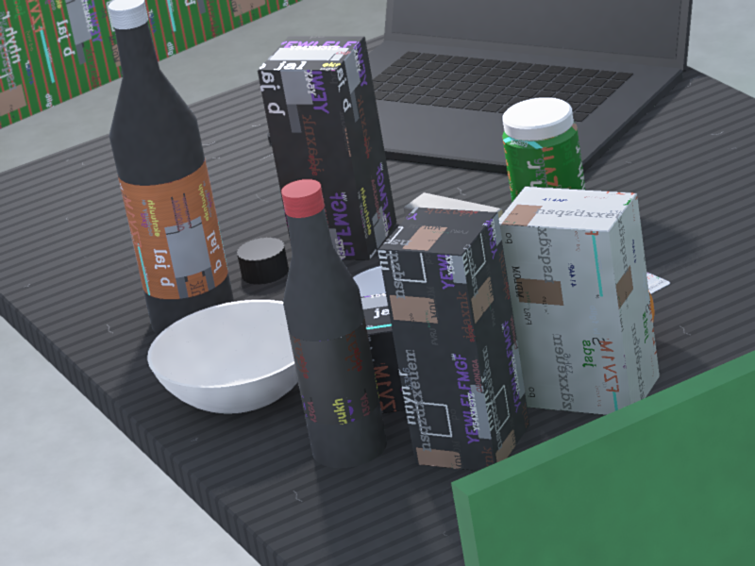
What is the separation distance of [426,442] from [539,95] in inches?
25.73

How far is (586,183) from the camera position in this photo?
2.480 metres

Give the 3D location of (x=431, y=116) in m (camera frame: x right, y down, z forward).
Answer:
(0.053, -0.164, 2.637)

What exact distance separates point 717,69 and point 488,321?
295.9cm

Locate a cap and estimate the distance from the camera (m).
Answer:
(262, 260), 2.392 m

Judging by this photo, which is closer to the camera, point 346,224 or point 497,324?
point 497,324

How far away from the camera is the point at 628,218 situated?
206.1 cm

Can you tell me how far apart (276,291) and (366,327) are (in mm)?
256

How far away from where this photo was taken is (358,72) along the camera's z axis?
2.370 meters

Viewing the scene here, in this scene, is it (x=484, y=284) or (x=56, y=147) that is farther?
(x=56, y=147)

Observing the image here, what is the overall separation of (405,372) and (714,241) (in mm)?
412

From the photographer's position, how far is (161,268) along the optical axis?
2.303 meters

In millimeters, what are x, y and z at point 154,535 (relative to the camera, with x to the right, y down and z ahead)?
(-316, 357, 3796)

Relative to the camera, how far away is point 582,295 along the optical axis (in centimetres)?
206.4

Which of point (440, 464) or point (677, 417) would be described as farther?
point (440, 464)

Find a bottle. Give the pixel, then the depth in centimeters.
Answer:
[163, 181], 226.3 centimeters

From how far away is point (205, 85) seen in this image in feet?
17.101

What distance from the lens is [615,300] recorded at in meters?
2.053

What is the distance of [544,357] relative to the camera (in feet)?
6.918
